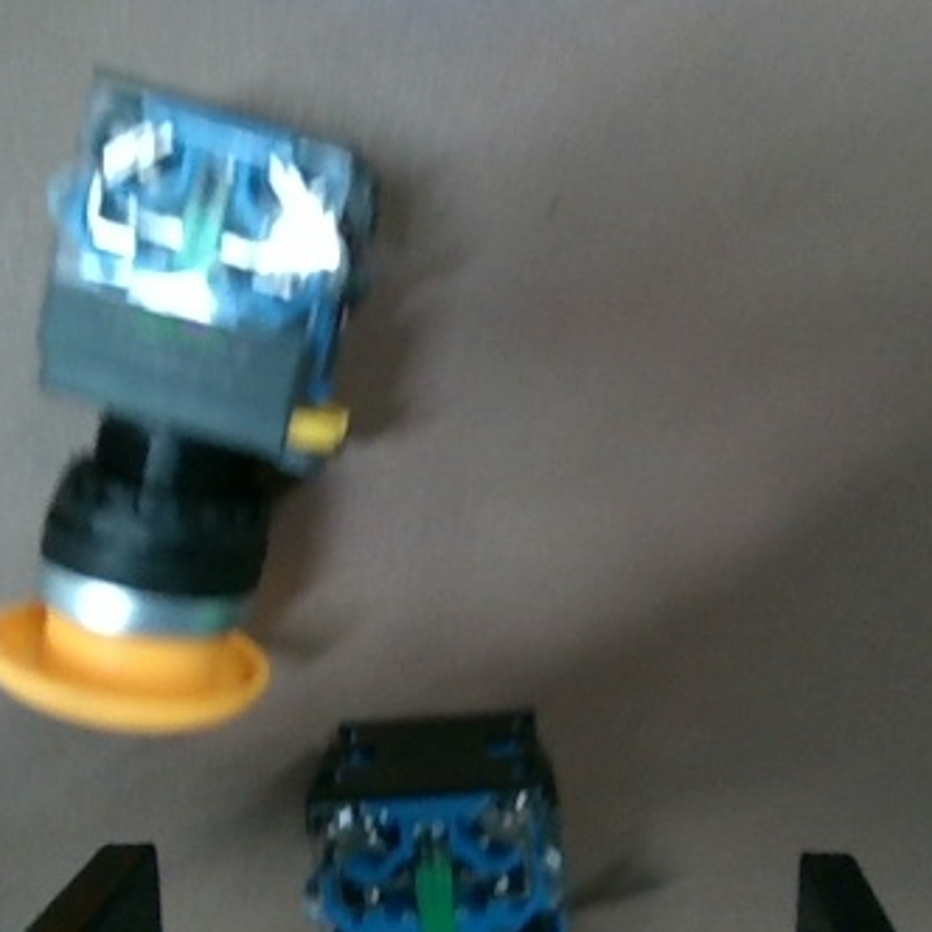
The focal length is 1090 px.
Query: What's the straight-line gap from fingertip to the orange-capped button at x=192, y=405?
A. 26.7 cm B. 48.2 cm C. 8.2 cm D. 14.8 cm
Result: C
